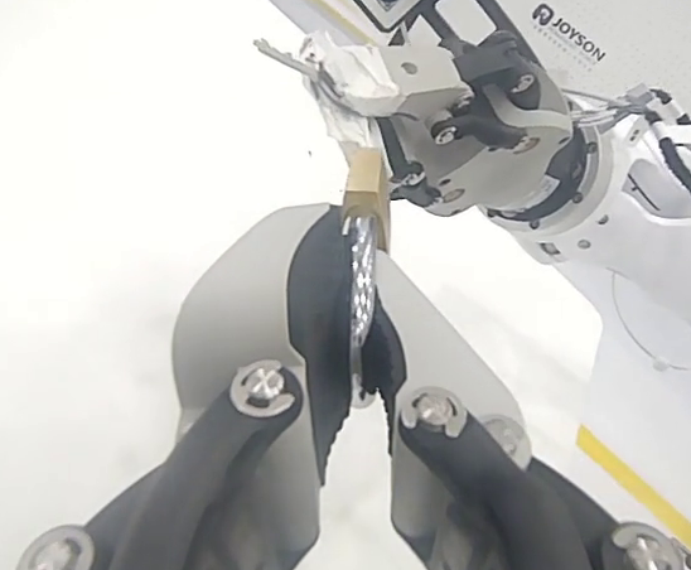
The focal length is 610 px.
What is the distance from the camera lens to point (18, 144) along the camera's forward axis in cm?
34.5

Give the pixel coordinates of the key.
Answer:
[280,54]

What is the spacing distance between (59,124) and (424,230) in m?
0.318

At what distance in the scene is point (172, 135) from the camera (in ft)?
1.431

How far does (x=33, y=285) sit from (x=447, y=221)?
409 mm

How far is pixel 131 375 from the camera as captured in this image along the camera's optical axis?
0.287 metres

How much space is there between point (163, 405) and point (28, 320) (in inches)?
2.83

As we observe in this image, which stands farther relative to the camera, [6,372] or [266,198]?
[266,198]

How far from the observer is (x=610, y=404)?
1976 millimetres

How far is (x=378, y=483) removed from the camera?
1.077 ft

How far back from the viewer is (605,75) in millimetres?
2703

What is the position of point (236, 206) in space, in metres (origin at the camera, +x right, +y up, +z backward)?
(-0.076, 0.055, -0.424)

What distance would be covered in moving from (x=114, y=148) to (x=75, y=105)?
0.043 m

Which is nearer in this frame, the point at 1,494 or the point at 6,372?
the point at 1,494

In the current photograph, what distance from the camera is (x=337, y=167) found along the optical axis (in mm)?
549

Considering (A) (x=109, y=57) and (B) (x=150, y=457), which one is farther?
(A) (x=109, y=57)

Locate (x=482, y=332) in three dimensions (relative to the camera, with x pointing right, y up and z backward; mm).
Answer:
(113, -39, -498)

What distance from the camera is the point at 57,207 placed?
330mm
